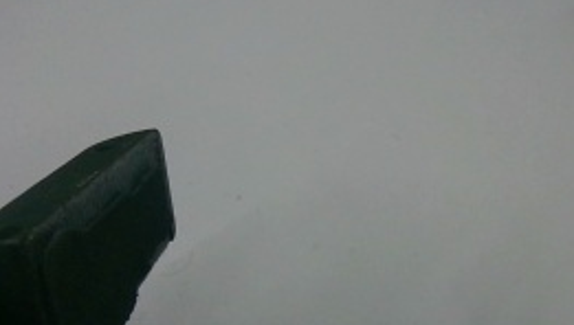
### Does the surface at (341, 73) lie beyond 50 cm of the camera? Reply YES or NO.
NO.

